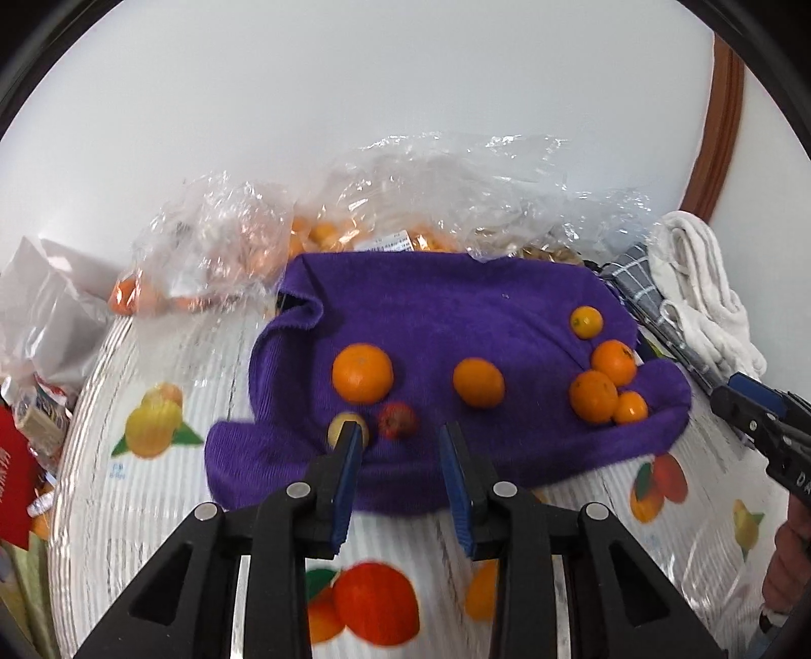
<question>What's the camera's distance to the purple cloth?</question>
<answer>27.4 centimetres</answer>
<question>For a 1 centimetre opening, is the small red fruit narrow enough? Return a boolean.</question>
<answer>false</answer>
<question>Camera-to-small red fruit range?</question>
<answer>17.8 centimetres</answer>
